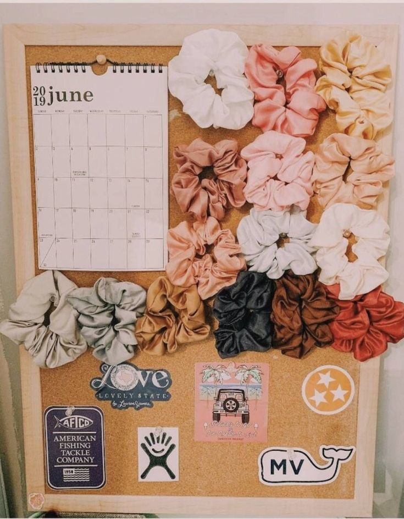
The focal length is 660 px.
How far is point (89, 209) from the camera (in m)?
0.851
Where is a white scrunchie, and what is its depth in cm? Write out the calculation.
Pixel: (225, 73)
Endpoints: (199, 32), (227, 128)
Size in the image = √((227 − 199)² + (128 − 32)²) = 100 px
Actual size ≈ 12.3 cm
Depth = focal length × actual size ÷ size in the image = 660 × 12.3 ÷ 100 = 81.2 cm
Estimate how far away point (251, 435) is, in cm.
89.2
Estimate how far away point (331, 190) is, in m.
0.824
